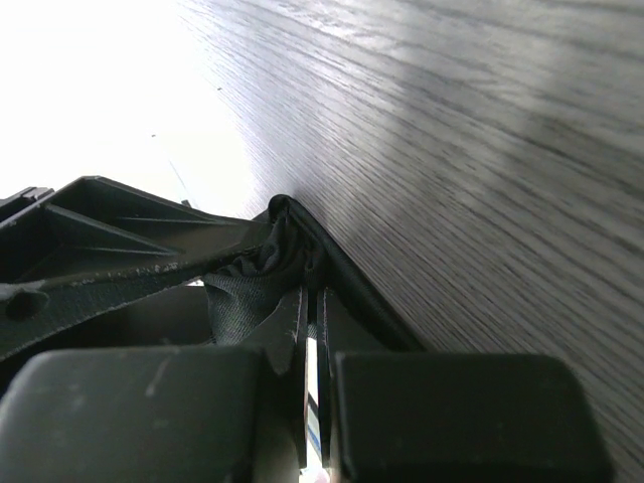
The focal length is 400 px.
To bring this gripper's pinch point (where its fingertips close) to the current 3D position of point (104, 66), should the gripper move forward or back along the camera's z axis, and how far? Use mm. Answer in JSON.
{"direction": "forward", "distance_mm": 473}

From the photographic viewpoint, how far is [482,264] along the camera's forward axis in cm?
7.5

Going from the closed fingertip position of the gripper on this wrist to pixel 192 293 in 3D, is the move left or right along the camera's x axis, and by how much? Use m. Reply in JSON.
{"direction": "left", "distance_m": 0.053}

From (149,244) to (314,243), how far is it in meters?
0.058

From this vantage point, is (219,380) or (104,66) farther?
(104,66)

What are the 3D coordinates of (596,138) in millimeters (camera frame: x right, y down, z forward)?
(34, -13, 48)

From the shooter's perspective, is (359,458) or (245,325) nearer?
(359,458)

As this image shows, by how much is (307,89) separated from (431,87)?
5.0 cm

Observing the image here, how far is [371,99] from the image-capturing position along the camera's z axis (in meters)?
0.086

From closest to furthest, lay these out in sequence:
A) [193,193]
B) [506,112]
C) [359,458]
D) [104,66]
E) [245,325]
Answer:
[359,458], [506,112], [245,325], [193,193], [104,66]

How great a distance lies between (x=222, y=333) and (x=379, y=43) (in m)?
0.110

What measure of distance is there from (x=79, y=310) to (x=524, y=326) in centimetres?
11.7

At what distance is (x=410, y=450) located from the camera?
3.0 cm

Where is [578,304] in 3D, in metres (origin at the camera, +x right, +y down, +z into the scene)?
(0.039, 0.010, 0.059)

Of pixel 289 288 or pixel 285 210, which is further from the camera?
pixel 285 210

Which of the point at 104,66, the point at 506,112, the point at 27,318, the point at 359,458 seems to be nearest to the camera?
the point at 359,458

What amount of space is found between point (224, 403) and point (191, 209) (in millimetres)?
133

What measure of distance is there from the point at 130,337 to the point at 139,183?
705mm

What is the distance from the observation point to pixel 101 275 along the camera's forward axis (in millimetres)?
116

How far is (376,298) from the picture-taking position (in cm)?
12.0

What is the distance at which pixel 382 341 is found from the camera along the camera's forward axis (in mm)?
122

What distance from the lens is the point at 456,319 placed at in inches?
3.54

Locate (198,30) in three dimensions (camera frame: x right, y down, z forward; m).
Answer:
(-0.058, -0.098, 0.183)

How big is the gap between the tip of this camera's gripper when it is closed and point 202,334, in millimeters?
47

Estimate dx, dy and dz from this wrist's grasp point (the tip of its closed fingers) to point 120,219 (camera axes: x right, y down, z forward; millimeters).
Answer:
(-79, -26, 7)

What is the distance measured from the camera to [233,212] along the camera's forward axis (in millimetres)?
295

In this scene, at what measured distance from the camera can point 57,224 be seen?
13.7 cm
